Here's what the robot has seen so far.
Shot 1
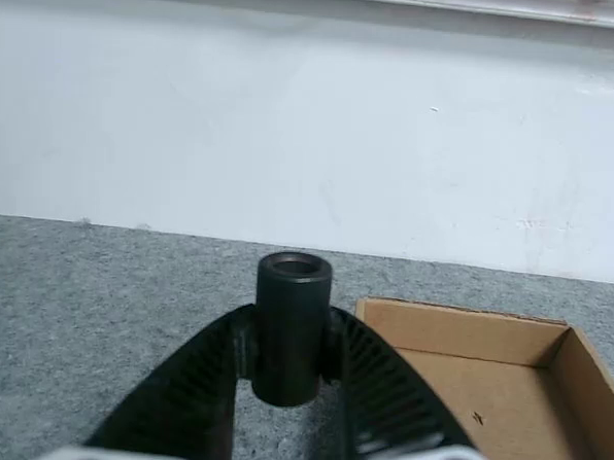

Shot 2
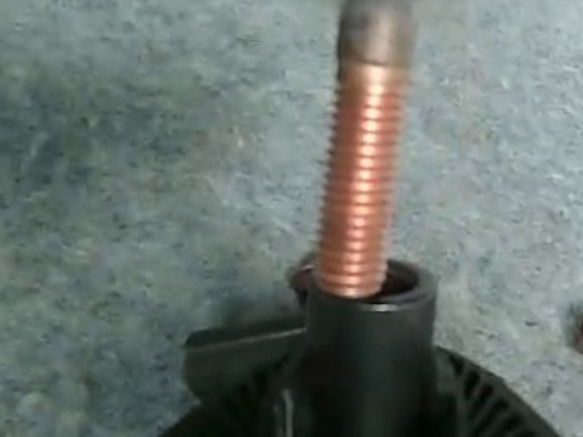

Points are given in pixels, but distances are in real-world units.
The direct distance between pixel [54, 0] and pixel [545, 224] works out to nineteen centimetres.
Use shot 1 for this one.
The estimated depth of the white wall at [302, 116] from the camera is forty-three centimetres.
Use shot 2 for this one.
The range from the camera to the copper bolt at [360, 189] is eleven centimetres.
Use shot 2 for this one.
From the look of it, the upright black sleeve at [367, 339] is eleven centimetres from the camera.
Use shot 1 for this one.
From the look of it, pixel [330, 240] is forty-eight centimetres from the camera.
